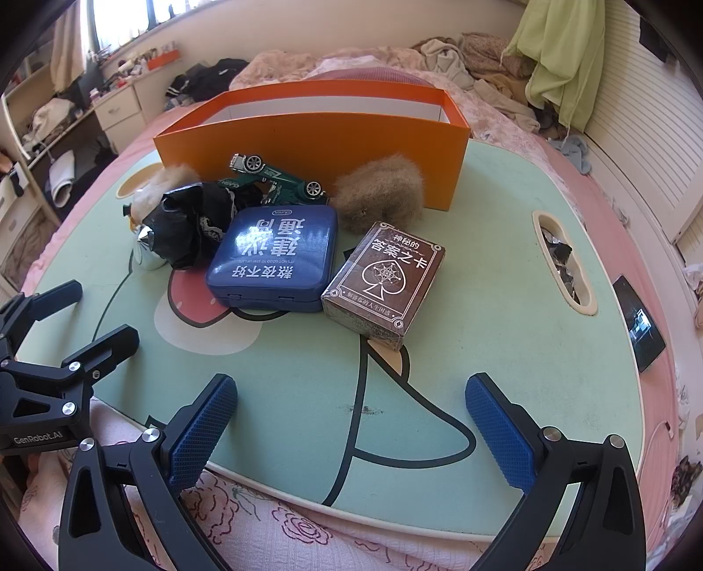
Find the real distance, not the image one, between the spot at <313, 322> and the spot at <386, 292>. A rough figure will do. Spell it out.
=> four centimetres
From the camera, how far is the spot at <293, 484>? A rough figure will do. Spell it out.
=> nine centimetres
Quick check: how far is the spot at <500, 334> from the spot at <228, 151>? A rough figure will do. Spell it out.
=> twenty centimetres
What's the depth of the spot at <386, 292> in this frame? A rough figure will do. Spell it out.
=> twelve centimetres
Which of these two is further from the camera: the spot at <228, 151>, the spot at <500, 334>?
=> the spot at <228, 151>
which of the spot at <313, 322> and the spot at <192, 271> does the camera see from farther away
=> the spot at <192, 271>
